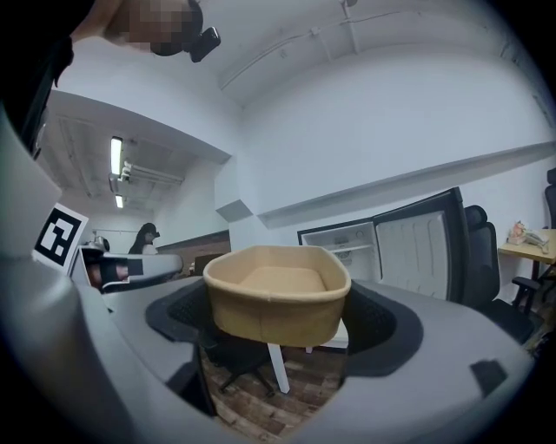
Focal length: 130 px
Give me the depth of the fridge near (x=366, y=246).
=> Roughly 59.8 centimeters from the viewpoint.
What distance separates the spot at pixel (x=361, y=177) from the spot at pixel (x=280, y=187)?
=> Best guess: 65.2 centimeters.
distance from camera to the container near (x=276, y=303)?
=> The depth is 5.9 centimeters.
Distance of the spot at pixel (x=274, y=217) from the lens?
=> Maybe 131.1 centimeters.
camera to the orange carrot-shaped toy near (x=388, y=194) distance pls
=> I don't see the orange carrot-shaped toy anywhere in the frame.
